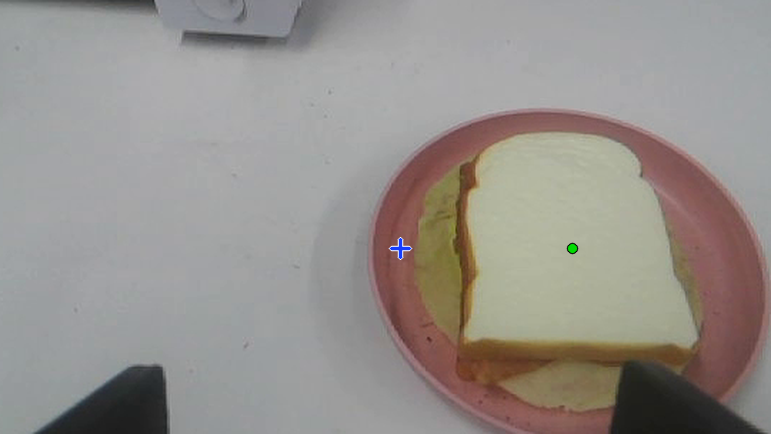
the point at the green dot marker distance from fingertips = 0.256 m
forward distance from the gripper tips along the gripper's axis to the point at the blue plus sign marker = 0.278 m
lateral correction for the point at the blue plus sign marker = right by 0.011 m
